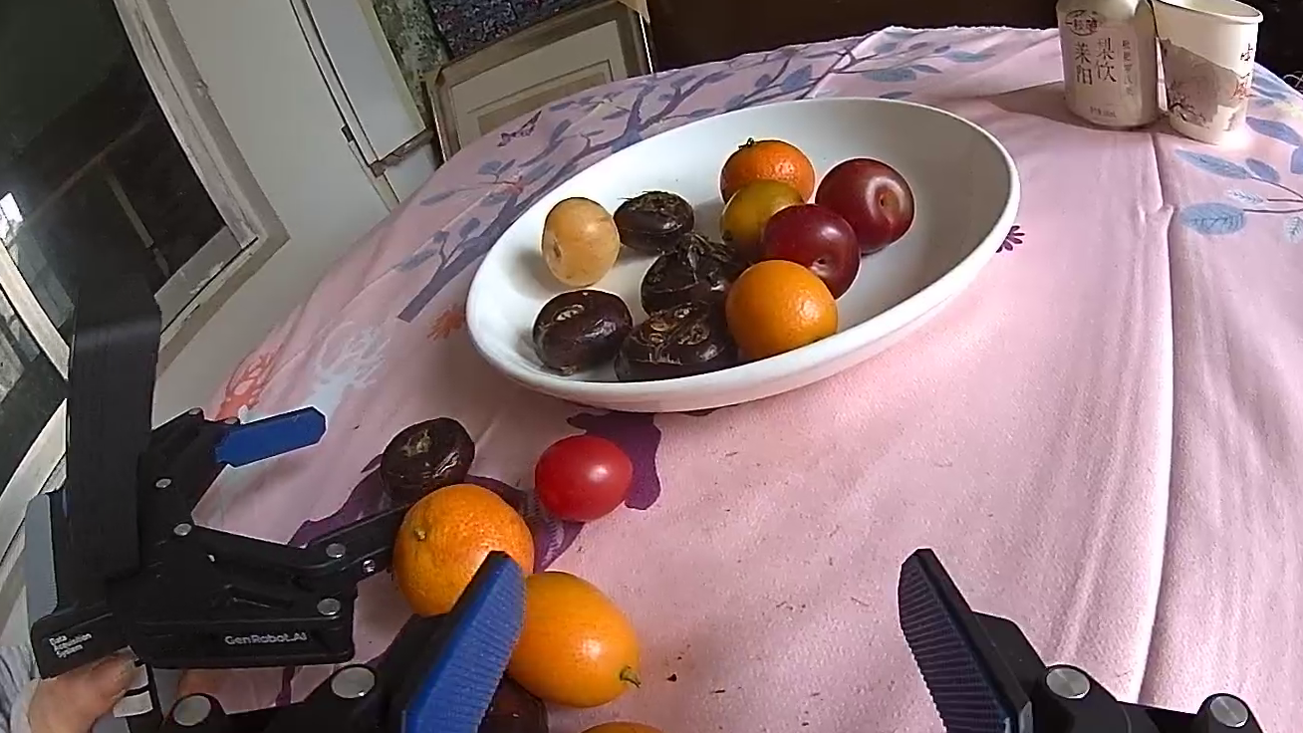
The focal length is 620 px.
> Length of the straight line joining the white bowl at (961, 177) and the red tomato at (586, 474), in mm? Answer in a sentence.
From the white bowl at (961, 177) to the red tomato at (586, 474) it is 211 millimeters.
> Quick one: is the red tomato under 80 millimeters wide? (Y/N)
Y
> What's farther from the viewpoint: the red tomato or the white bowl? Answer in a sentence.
Comparing the red tomato with the white bowl, the object at greater depth is the white bowl.
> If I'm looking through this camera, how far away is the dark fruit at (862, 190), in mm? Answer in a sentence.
From where the picture was taken, the dark fruit at (862, 190) is about 229 millimeters away.
